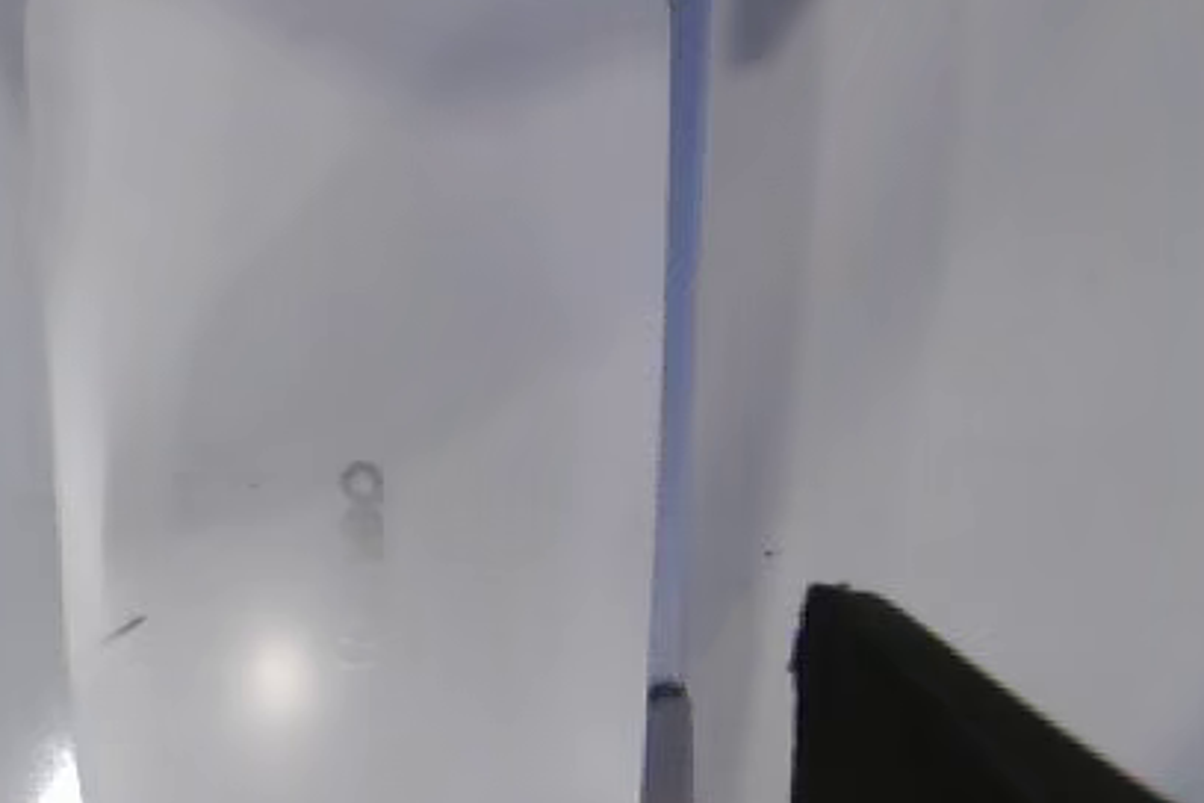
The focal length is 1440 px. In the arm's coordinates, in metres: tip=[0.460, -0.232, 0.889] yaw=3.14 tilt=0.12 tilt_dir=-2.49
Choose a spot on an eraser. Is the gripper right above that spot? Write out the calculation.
Eraser: pixel (349, 441)
Going straight down, the gripper lands at: (346, 546)
Gap right in the picture ≈ 0.001 m
Gap up in the picture ≈ 0.011 m
Picture right, in the arm's axes = (cos(yaw), sin(yaw)) = (cos(3.14), sin(3.14)) = (-1.000, 0.002)
Picture up, in the arm's axes = (-sin(yaw), cos(yaw)) = (-0.002, -1.000)
Move = gap right × picture right + gap up × picture up = 0.001 × (-1.000, 0.002) + 0.011 × (-0.002, -1.000) = (-0.001, -0.011) m
Target = tip + move = (0.460, -0.232) + (-0.001, -0.011) = (0.459, -0.243) m
Length of the move = √((-0.001)² + (-0.011)²) = 0.011 m
Lined up (within 0.02 m)? 0.011 < 0.02, so yes
